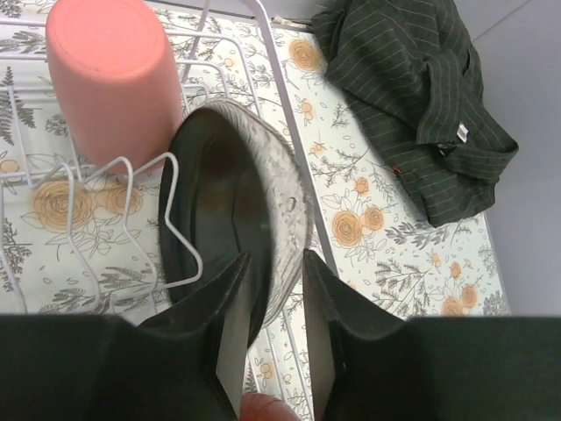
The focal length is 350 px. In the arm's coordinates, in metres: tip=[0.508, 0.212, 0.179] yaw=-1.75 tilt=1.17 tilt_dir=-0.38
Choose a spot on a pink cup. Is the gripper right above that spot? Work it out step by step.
Pink cup: at (110, 54)
Spot straight below the gripper: (277, 258)
Offset right in the picture: about -0.077 m
Offset up in the picture: about 0.095 m
Picture right, in the arm's axes = (cos(yaw), sin(yaw)) = (cos(-1.75), sin(-1.75)) = (-0.178, -0.984)
Picture up, in the arm's axes = (-sin(yaw), cos(yaw)) = (0.984, -0.178)
Move = offset right * picture right + offset up * picture up = -0.077 * (-0.178, -0.984) + 0.095 * (0.984, -0.178) = (0.107, 0.059) m
New position = tip + move = (0.508, 0.212) + (0.107, 0.059) = (0.615, 0.271) m
Length of the move = sqrt(0.107^2 + 0.059^2) = 0.122 m
Lined up (within 0.02 m)? 0.122 >= 0.02, so no
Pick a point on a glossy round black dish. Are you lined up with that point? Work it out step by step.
Glossy round black dish: at (230, 183)
Spot straight below the gripper: (277, 258)
Offset right in the picture: about -0.013 m
Offset up in the picture: about 0.042 m
Picture right, in the arm's axes = (cos(yaw), sin(yaw)) = (cos(-1.75), sin(-1.75)) = (-0.178, -0.984)
Picture up, in the arm's axes = (-sin(yaw), cos(yaw)) = (0.984, -0.178)
Move = offset right * picture right + offset up * picture up = -0.013 * (-0.178, -0.984) + 0.042 * (0.984, -0.178) = (0.044, 0.005) m
New position = tip + move = (0.508, 0.212) + (0.044, 0.005) = (0.552, 0.217) m
Length of the move = sqrt(0.044^2 + 0.005^2) = 0.044 m
Lined up (within 0.02 m)? 0.044 >= 0.02, so no
